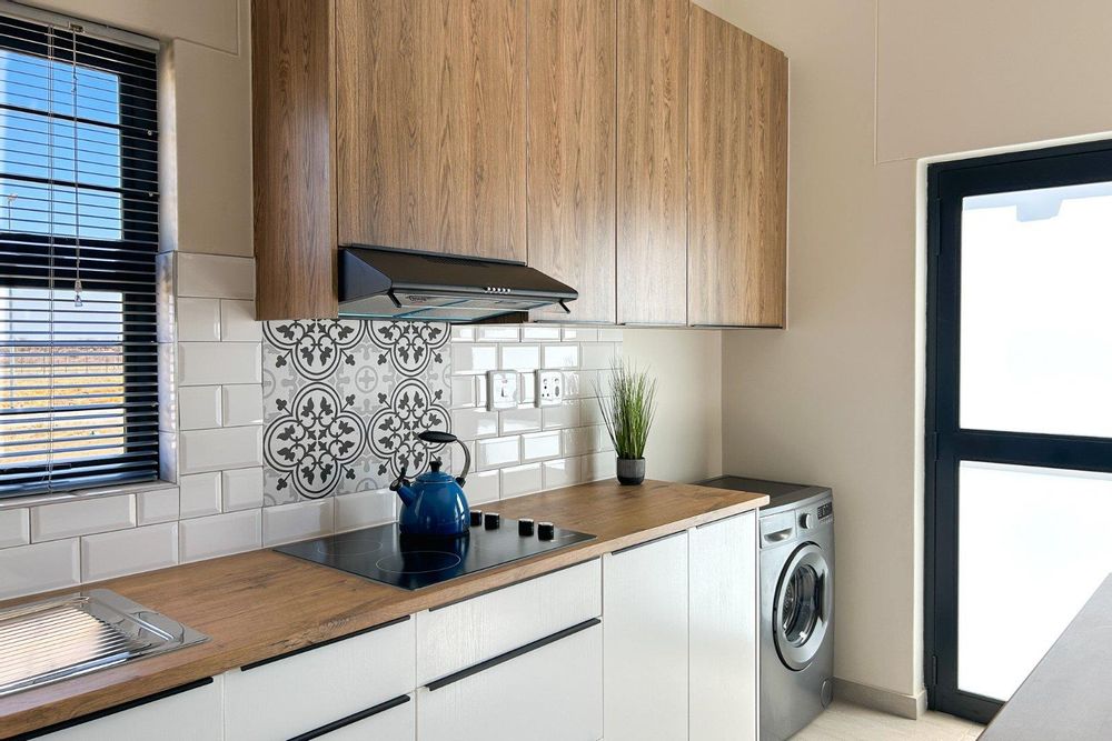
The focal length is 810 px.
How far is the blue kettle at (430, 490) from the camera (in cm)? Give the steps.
Edge pixels: (431, 430), (431, 538)
True size ≈ 28.8 cm
Apparent size = 538 − 430 = 108 px
Depth = focal length × true size ÷ apparent size = 810 × 28.8 ÷ 108 = 216.0 cm
